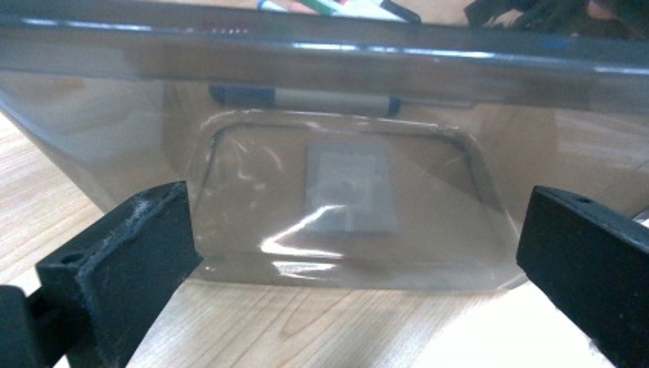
### Tell me how far it is between the spot at <52, 218> and the spot at <210, 284>. Report lengths in centimeters. Just the number.
9.5

### Please report the distance between the lens and the spot at <57, 183>. Report lengths in centimeters. Just the number.
19.0

### Tell me the distance from the viewpoint to the spot at <43, 184>. Report lengths in centimeters. Just the number.
18.8

### How far off is the spot at <210, 284> from whoever took this picture? Report lengths in centimeters. Just the number.
16.2

### Under 26cm from the camera, the spot at <58, 218>? True or false?
true

### What distance separates the spot at <52, 218> from the camera? Report lengths in centimeters. Just the number.
17.6

